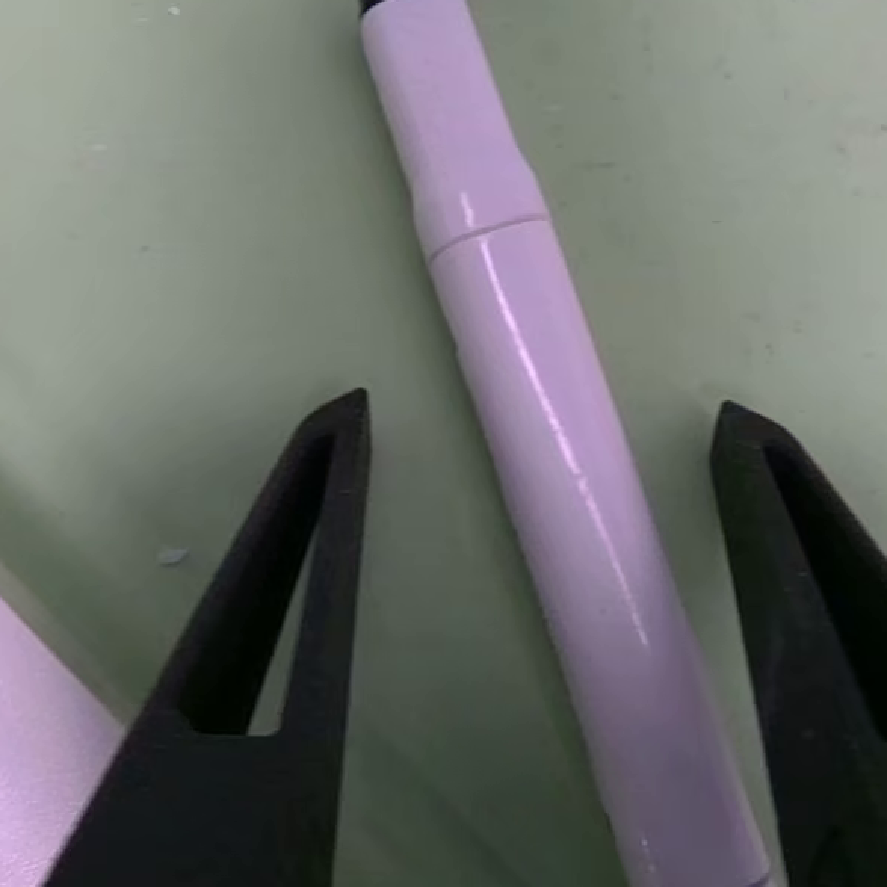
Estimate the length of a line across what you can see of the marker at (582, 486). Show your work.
Real size ≈ 1.5 cm
Opposite edges: (509, 510), (635, 469)
Size in pixels = √((635 - 509)² + (510 - 469)²) = 133 px
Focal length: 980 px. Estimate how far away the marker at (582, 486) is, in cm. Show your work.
Depth = focal length × real size / size in pixels = 980 × 1.5 / 133 = 11.1 cm
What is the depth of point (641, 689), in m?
0.111
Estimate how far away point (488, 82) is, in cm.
11.1
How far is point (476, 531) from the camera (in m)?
0.120
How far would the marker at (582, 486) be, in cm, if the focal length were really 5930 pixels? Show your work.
Depth = focal length × real size / size in pixels = 5930 × 1.5 / 133 = 66.9 cm
